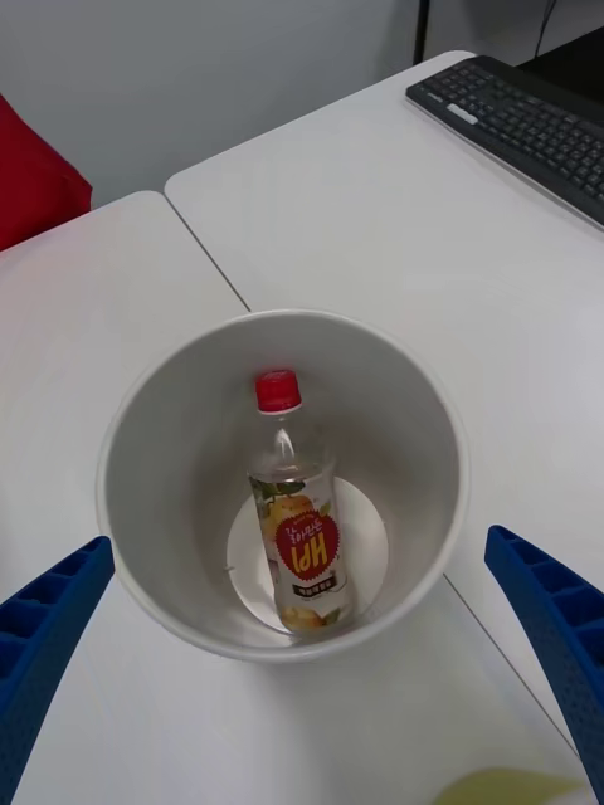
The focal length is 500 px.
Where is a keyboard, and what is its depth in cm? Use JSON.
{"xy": [563, 144], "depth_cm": 69.1}
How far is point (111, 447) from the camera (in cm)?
28.6
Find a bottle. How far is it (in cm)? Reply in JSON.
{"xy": [290, 473], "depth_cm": 34.7}
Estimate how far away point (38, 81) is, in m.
1.210
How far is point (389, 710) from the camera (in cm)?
40.2
